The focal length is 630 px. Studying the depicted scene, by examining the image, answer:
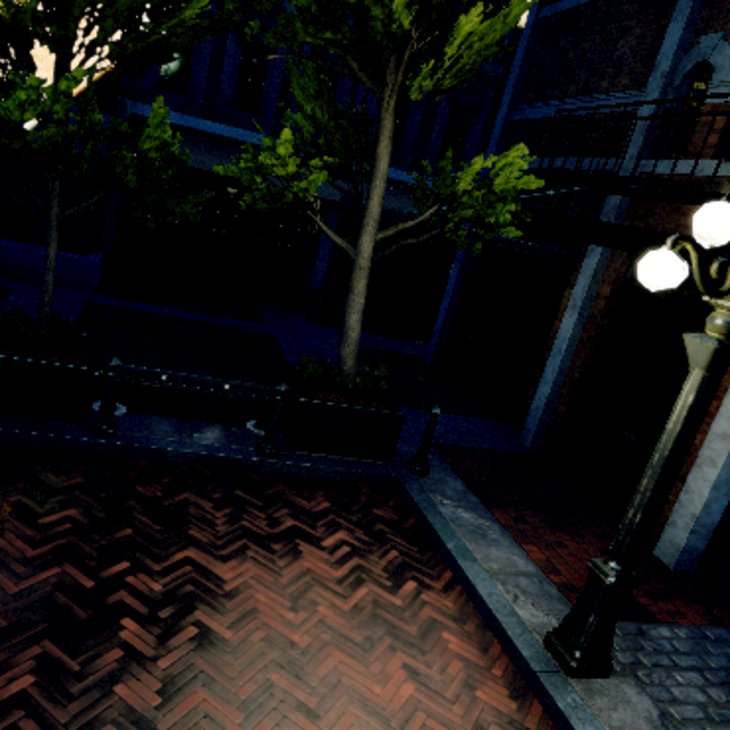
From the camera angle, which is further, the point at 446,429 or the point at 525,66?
the point at 525,66

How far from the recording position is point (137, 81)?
1335 centimetres

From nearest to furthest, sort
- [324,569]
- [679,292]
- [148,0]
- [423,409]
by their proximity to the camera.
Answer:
[324,569] < [148,0] < [679,292] < [423,409]

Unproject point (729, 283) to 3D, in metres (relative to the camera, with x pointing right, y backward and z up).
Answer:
(2.26, -4.22, 0.50)

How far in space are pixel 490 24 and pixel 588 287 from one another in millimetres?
4234

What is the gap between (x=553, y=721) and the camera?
174 inches

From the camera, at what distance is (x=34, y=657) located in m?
3.68

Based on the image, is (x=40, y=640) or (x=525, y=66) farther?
(x=525, y=66)

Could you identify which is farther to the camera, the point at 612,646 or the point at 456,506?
the point at 456,506

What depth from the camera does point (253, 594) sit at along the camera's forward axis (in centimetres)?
486

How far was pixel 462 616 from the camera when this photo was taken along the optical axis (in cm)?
537

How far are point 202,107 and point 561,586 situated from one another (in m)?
12.1

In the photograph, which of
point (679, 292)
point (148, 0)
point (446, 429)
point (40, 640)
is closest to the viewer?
point (40, 640)

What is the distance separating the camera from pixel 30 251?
40.2ft

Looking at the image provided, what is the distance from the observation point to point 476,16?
5.73 m

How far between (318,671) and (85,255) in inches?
441

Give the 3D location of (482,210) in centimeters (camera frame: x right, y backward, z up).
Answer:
(126, -722, 169)

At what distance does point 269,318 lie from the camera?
1397 cm

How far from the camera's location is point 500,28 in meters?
6.40

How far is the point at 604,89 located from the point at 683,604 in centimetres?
731

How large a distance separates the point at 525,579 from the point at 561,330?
459cm

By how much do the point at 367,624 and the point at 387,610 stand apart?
294mm

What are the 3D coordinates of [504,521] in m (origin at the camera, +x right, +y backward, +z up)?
(1.52, -7.10, -1.77)
